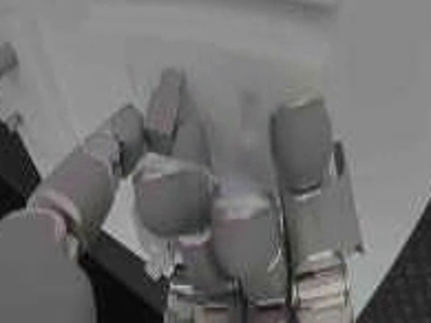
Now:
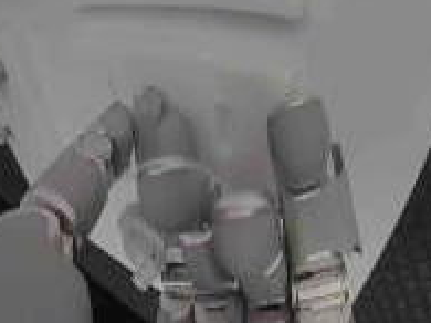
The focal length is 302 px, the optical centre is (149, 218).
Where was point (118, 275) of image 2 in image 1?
[131, 265]
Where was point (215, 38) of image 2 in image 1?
[241, 24]
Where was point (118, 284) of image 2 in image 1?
[131, 274]
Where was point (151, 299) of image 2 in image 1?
[162, 288]
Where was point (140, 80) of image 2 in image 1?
[161, 67]
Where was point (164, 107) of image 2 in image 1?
[187, 94]
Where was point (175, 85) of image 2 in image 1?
[199, 71]
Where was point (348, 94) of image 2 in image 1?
[377, 86]
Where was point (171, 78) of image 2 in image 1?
[194, 64]
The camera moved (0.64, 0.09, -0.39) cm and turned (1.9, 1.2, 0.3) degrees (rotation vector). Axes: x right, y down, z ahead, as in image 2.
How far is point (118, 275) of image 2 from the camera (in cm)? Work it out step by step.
Same point in image 1: (131, 265)
Lens distortion: too large to triangulate
Depth ≈ 36.8 cm
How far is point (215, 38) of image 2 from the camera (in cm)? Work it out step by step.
Same point in image 1: (241, 24)
Lens distortion: too large to triangulate
Depth ≈ 10.6 cm
